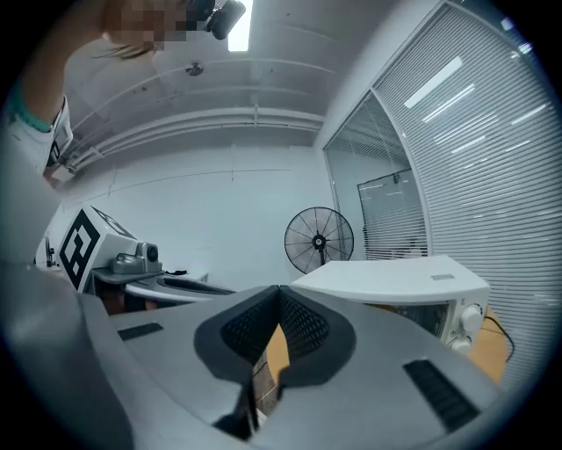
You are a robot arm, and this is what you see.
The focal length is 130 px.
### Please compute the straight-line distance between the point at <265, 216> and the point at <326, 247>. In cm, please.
Roughly 90.1 centimeters in a straight line.

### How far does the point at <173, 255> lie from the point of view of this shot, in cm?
The depth is 151.7 centimeters.

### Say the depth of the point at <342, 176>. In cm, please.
Looks like 154.7 centimeters.

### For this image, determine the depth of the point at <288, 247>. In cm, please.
I'd say 148.9 centimeters.

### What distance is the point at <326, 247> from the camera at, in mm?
Roughly 1468 millimeters from the viewpoint.

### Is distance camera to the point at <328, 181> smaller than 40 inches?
No

